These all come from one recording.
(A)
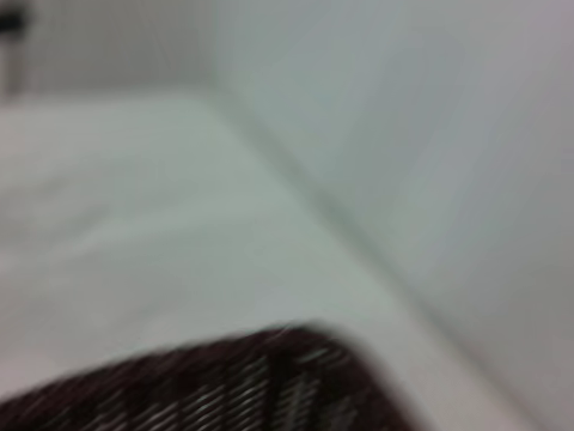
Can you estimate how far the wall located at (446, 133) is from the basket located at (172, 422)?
364 millimetres.
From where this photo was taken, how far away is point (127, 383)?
450 millimetres.
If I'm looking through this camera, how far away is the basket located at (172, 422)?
484 millimetres.
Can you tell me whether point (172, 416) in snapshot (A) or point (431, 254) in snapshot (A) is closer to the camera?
Point (172, 416) in snapshot (A).
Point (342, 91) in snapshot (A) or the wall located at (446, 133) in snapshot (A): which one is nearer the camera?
The wall located at (446, 133) in snapshot (A).
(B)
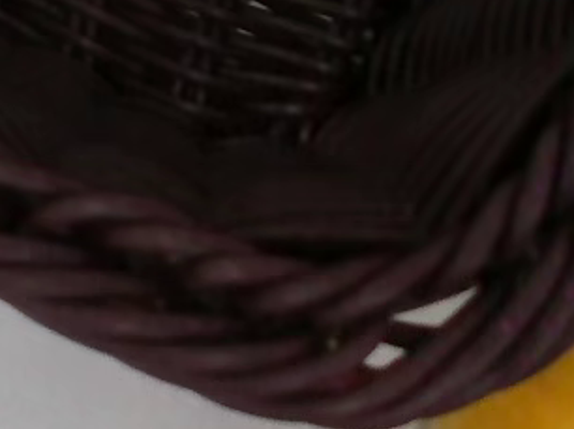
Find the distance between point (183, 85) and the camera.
207 millimetres.
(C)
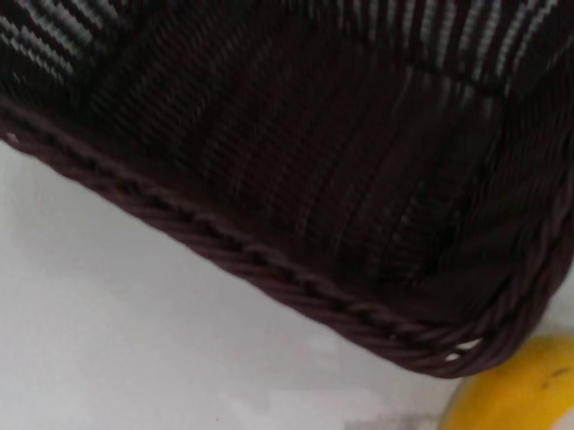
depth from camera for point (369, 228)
278 millimetres.
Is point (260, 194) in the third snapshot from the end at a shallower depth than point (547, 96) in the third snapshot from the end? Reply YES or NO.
NO.
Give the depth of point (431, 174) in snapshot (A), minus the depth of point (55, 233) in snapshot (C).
388 millimetres.
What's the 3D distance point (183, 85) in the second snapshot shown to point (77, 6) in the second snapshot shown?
25 millimetres.
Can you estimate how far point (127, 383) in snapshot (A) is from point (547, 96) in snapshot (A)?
386 millimetres.
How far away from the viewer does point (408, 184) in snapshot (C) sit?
284 millimetres.
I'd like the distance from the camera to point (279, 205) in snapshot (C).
285 millimetres.
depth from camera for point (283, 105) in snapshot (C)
304 millimetres.
